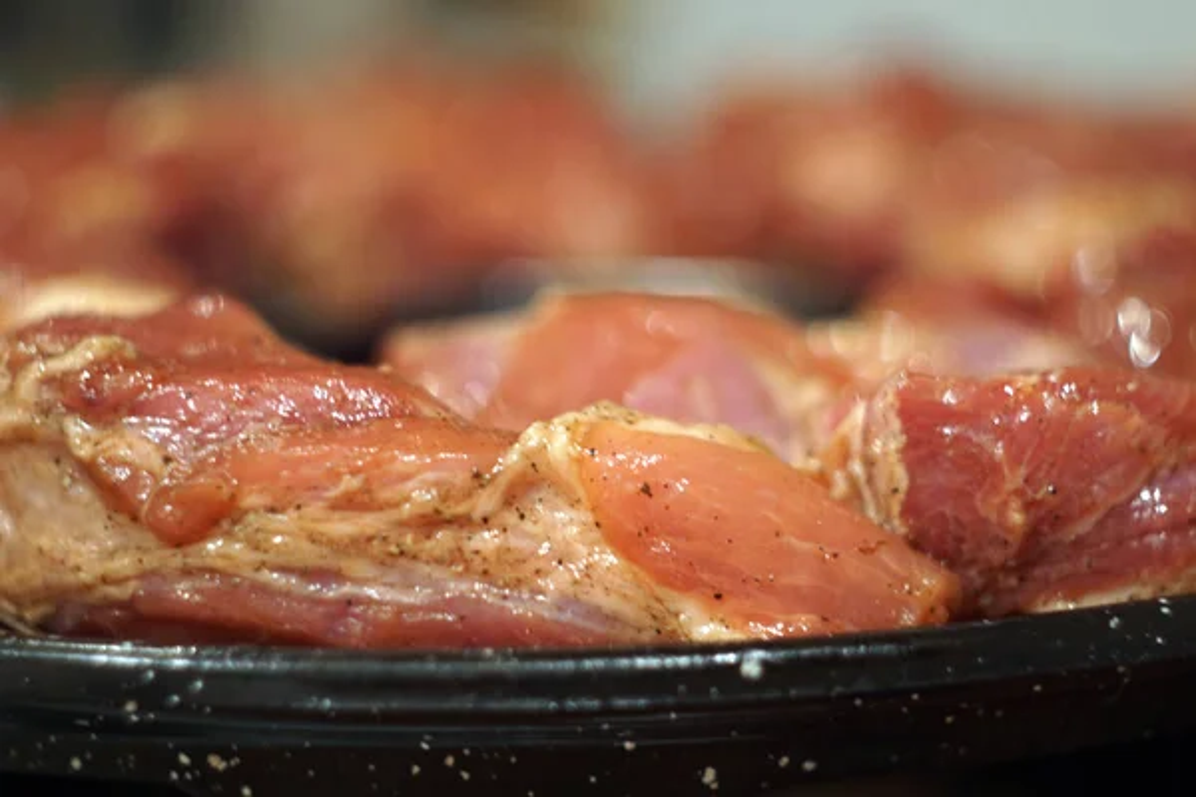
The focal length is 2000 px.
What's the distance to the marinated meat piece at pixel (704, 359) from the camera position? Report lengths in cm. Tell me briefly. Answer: Maybe 29.7 cm.
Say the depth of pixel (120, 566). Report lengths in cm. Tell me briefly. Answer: Roughly 24.5 cm from the viewpoint.
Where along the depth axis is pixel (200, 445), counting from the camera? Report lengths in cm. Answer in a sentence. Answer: That's 24.8 cm.
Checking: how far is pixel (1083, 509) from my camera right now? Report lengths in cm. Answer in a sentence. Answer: That's 25.1 cm.
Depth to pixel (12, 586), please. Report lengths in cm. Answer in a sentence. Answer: It's 24.8 cm away.
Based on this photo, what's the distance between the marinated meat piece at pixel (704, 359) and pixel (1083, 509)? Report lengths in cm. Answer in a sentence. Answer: It's about 6.7 cm.
